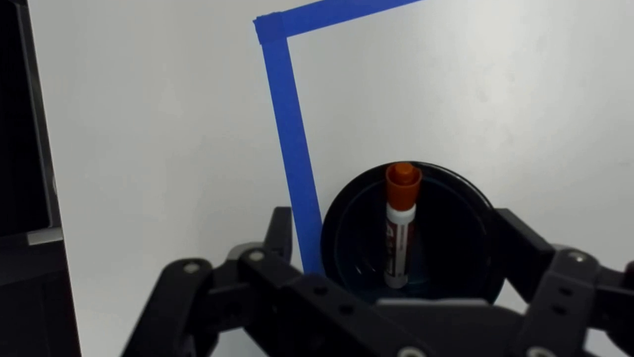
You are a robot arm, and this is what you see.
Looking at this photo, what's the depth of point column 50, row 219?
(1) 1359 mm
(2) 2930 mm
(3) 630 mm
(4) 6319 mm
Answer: 3
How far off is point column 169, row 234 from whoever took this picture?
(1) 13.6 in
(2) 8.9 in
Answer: 1
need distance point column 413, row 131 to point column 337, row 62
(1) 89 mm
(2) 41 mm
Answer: 1
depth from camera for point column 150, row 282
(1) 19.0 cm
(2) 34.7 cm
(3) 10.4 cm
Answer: 2
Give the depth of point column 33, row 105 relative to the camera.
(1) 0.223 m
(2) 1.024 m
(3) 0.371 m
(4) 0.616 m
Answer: 4
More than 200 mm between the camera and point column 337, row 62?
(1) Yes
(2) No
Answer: 1
